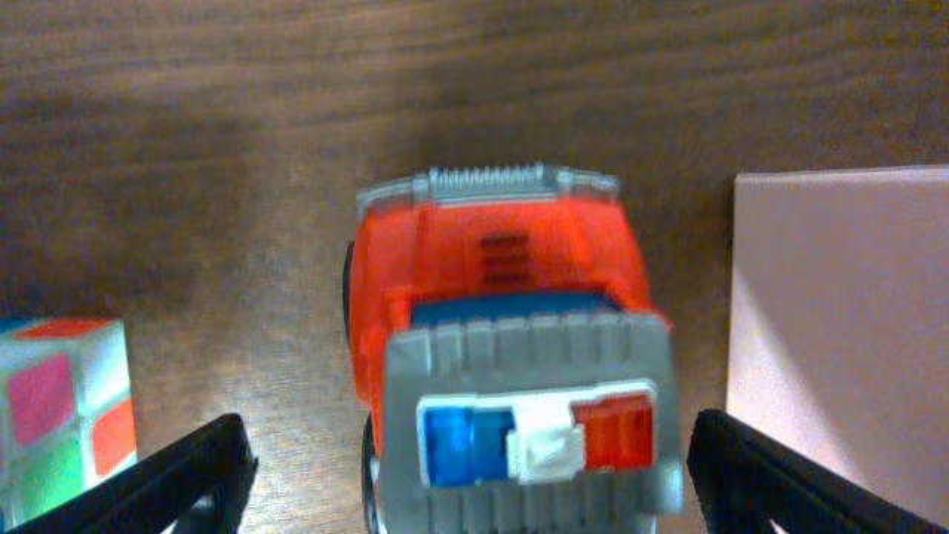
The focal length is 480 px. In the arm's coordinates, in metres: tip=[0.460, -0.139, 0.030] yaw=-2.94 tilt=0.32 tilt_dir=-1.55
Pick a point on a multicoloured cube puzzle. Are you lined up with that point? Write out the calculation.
Multicoloured cube puzzle: at (67, 424)
Where the gripper would land: (466, 370)
Error right in the image ≈ -0.089 m
Error up in the image ≈ -0.003 m
Image right, in the arm's axes = (cos(yaw), sin(yaw)) = (cos(-2.94), sin(-2.94)) = (-0.980, -0.200)
Image up, in the arm's axes = (-sin(yaw), cos(yaw)) = (0.200, -0.980)
Move = error right × image right + error up × image up = -0.089 × (-0.980, -0.200) + (-0.003) × (0.200, -0.980) = (0.087, 0.021) m
Target = tip + move = (0.460, -0.139) + (0.087, 0.021) = (0.547, -0.118) m
Length of the move = √(0.087² + 0.021²) = 0.089 m
Lined up (within 0.02 m)? 0.089 ≥ 0.02, so no
